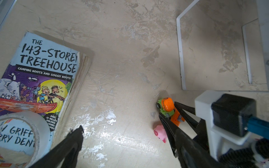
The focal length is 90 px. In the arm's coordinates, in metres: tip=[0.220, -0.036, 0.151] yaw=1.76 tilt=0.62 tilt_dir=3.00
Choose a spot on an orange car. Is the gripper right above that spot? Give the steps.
Orange car: at (177, 118)
Spot straight below the gripper: (115, 110)
Offset right in the image ≈ 0.155 m
Offset up in the image ≈ -0.021 m
Image right, in the arm's axes = (cos(yaw), sin(yaw)) = (cos(1.76), sin(1.76)) = (-0.188, 0.982)
Image up, in the arm's axes = (-sin(yaw), cos(yaw)) = (-0.982, -0.188)
Move = offset right × image right + offset up × image up = 0.155 × (-0.188, 0.982) + (-0.021) × (-0.982, -0.188) = (-0.009, 0.156) m
New position = tip + move = (0.220, -0.036) + (-0.009, 0.156) = (0.211, 0.120) m
Length of the move = √((-0.009)² + 0.156²) = 0.156 m
Lined up (within 0.02 m)? 0.156 ≥ 0.02, so no
